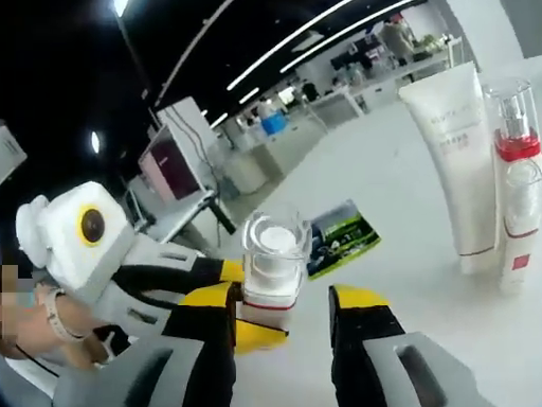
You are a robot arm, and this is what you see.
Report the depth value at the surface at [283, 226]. About 0.10m
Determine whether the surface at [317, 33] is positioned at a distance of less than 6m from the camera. Yes
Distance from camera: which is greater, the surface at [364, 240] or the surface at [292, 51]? The surface at [292, 51]
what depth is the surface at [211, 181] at About 4.32m
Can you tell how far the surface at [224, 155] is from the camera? About 4.04m
